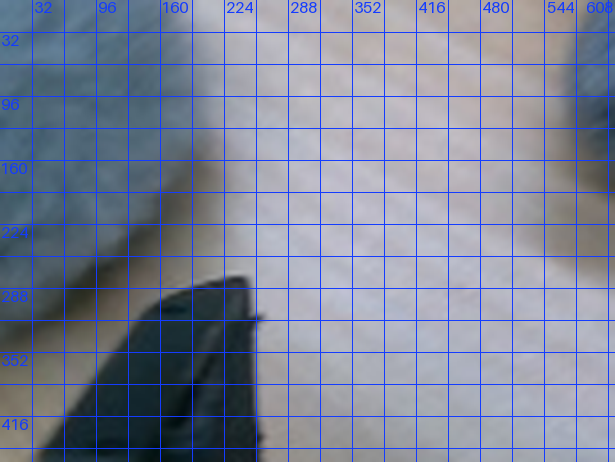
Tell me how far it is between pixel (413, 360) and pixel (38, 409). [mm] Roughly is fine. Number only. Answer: 48
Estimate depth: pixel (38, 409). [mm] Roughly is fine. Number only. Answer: 128
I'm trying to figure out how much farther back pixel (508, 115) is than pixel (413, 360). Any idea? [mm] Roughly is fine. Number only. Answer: 20
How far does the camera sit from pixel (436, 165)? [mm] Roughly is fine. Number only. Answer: 144
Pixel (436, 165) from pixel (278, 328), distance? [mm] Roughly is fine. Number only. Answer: 34
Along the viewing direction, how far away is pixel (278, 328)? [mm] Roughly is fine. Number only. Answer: 132
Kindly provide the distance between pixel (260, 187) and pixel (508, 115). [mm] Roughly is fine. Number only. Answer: 39
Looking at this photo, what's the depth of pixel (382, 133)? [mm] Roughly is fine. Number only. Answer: 148
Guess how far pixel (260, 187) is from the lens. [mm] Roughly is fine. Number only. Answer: 144
